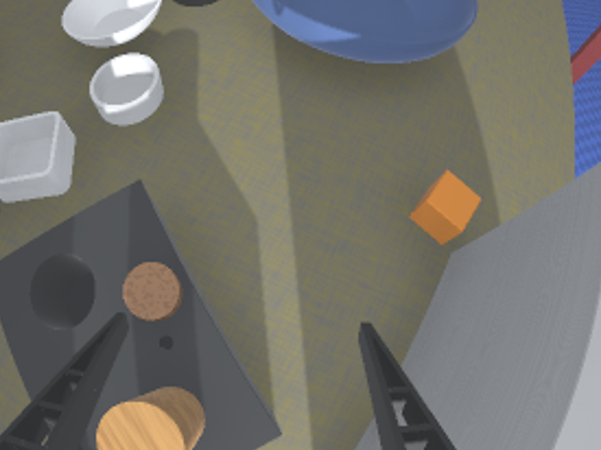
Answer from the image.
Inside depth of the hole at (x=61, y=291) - 0.053 metres
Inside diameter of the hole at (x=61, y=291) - 0.045 metres
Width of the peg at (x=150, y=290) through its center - 0.031 metres
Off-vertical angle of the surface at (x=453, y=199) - 90 degrees
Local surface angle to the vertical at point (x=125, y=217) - 90 degrees
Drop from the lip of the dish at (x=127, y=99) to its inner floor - 0.023 metres
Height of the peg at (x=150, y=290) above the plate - 0.010 metres
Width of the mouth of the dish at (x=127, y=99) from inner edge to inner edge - 0.055 metres
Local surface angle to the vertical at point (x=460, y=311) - 0 degrees
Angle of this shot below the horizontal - 70 degrees
